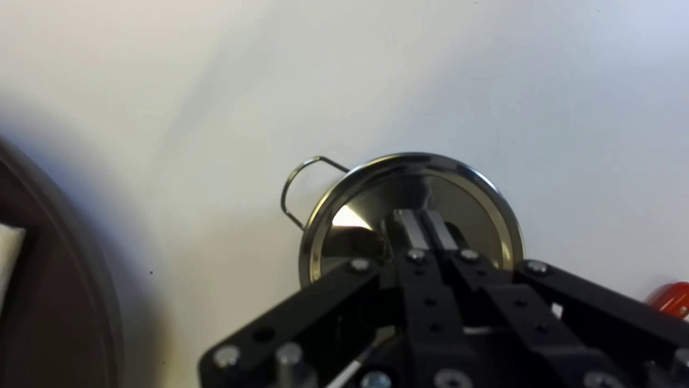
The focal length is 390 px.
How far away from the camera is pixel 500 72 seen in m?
0.233

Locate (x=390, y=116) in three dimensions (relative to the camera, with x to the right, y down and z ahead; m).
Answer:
(0.027, -0.047, 0.236)

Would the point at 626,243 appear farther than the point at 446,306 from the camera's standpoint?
Yes

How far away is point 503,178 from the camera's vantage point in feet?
0.786

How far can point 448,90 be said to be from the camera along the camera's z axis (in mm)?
234

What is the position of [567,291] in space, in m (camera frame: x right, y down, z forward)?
(0.062, 0.027, 0.111)

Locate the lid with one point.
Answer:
(414, 191)

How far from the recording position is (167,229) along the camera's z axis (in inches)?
9.62

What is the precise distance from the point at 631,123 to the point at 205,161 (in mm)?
256

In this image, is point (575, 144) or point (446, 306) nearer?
point (446, 306)

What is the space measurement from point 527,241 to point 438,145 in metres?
0.081

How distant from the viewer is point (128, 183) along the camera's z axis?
24.1 centimetres

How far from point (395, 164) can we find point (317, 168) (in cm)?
6.1

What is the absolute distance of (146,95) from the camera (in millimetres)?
235

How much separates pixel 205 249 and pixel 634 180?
265 mm

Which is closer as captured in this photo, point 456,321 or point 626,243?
point 456,321

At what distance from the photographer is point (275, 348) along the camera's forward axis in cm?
8.9

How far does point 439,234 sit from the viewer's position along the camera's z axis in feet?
0.494
